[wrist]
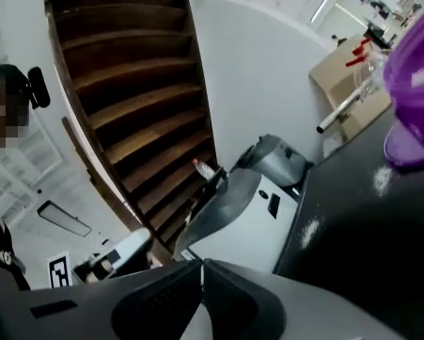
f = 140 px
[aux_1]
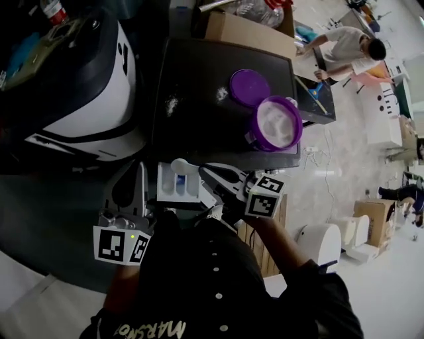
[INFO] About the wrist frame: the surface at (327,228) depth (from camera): 230mm
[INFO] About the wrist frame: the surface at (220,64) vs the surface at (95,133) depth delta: 501mm
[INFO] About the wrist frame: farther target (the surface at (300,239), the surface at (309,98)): the surface at (309,98)
